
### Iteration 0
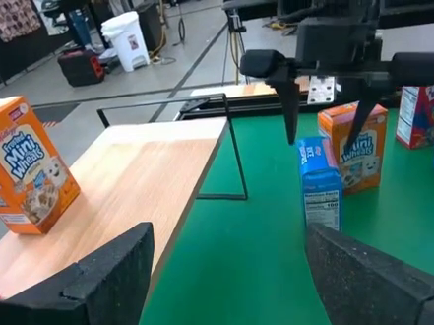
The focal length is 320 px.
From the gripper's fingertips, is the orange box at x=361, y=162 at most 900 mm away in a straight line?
yep


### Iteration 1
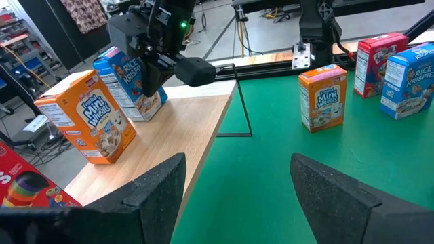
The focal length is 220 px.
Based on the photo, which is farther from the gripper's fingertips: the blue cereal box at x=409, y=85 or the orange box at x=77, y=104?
the blue cereal box

